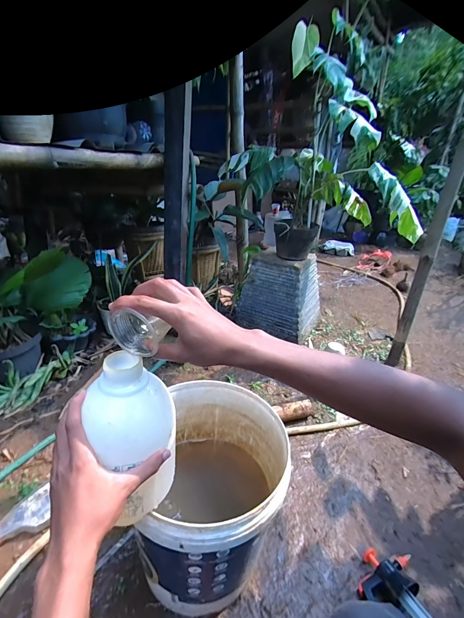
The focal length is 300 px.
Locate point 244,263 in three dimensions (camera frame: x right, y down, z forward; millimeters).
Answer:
(74, -265, 1732)

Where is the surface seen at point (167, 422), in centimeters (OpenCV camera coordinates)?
(-8.4, 14.8, 39.3)

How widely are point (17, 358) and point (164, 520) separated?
3.181 feet

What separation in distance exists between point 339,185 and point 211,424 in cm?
124.9

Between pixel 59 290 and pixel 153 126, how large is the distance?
2.460 ft

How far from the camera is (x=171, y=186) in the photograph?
4.064 ft

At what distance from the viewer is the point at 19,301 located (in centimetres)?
113.3

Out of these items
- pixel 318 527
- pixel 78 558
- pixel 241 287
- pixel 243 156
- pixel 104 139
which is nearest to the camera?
pixel 78 558

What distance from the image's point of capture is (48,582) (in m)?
0.274

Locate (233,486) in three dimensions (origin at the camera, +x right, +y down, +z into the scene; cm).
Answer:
(0.4, 44.2, 74.8)

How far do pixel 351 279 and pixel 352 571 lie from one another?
2.322m

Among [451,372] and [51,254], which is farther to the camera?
[451,372]

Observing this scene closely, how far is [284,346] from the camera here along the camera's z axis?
1.159ft

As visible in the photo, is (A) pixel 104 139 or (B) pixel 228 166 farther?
(B) pixel 228 166

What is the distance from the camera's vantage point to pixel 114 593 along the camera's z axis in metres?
0.639

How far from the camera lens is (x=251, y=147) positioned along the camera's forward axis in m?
1.402

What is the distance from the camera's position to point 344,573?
0.696 meters

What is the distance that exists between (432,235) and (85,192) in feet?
6.683

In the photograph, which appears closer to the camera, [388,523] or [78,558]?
[78,558]

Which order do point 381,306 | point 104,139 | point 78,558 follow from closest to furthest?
point 78,558 < point 104,139 < point 381,306

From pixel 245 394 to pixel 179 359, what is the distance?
1.246 feet

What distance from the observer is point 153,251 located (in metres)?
1.892

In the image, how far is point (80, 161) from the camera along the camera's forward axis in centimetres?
93.6
